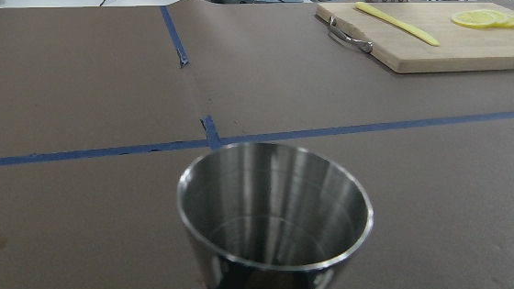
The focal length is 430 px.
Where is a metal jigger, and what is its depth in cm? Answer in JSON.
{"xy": [276, 216], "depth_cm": 13.7}
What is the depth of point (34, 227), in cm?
25.0
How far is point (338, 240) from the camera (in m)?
0.120
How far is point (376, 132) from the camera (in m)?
0.363
